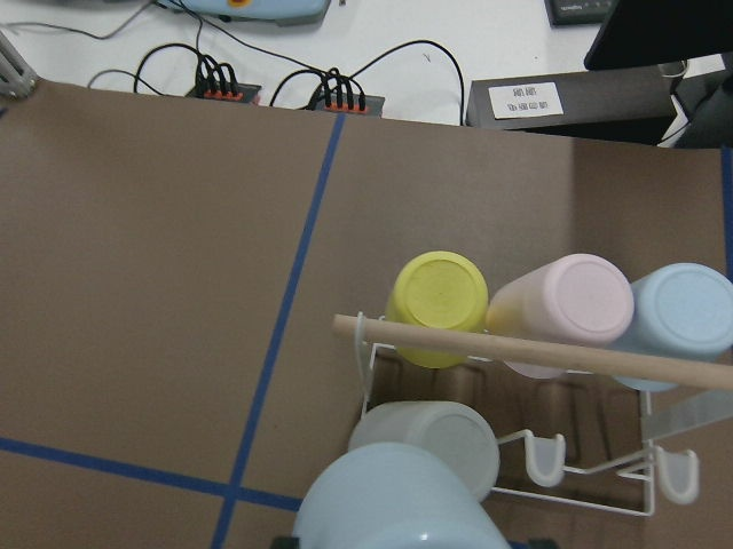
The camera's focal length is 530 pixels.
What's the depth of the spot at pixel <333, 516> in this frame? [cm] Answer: 14.6 centimeters.
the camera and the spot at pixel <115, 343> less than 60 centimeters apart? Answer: Yes.
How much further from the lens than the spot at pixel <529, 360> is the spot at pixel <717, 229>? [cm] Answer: 21.7 centimeters.
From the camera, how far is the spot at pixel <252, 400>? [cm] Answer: 46.0 centimeters.
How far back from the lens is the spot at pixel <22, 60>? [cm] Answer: 60.2 centimeters.
